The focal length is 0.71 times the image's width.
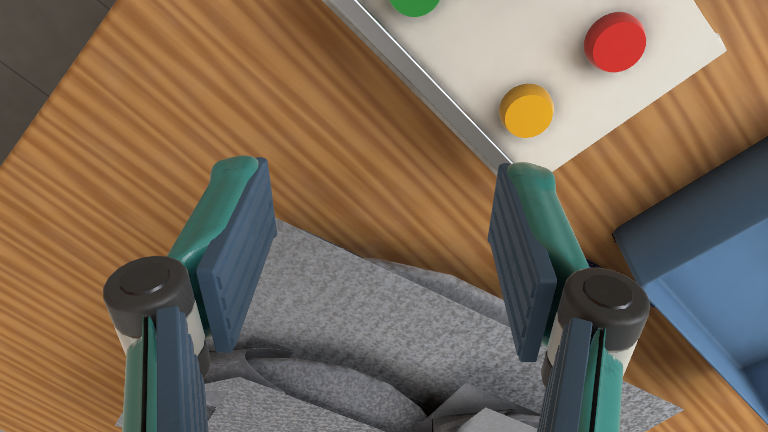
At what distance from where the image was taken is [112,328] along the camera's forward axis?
786 mm

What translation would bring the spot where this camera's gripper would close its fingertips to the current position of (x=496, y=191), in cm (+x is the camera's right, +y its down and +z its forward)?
(2.9, -0.8, 0.4)

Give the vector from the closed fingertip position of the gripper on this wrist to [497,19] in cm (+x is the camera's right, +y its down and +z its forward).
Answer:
(9.6, -16.6, 32.2)

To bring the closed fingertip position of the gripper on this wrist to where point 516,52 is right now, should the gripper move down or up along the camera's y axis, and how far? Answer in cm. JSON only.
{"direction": "up", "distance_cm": 14.4}

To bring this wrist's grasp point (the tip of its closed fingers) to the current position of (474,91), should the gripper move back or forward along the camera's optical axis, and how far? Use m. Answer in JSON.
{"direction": "forward", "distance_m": 0.360}

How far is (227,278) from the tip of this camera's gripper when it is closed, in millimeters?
41

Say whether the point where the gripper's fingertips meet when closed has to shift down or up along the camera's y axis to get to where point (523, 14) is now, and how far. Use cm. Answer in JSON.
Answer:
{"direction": "up", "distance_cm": 16.9}

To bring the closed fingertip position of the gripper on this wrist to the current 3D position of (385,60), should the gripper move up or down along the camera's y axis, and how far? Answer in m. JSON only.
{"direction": "up", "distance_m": 0.139}

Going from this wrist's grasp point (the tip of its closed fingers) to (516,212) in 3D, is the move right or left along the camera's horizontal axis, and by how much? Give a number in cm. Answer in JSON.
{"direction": "right", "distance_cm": 3.0}

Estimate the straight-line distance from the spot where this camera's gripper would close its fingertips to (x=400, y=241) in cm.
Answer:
53.9

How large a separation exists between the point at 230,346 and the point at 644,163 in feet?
1.915

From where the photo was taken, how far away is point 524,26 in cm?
46.1

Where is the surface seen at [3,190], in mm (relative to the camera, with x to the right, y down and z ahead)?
(-451, -30, 650)

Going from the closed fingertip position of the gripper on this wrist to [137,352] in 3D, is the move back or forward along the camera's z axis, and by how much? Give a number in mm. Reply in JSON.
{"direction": "back", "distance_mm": 40}

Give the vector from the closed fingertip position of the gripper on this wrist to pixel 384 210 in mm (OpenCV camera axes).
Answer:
(1, -9, 512)

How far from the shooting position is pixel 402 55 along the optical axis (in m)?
0.473

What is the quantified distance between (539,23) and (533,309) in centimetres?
40.8

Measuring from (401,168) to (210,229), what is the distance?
0.507m

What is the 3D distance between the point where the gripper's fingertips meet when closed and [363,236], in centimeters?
53.7

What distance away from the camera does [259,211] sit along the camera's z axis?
133 millimetres
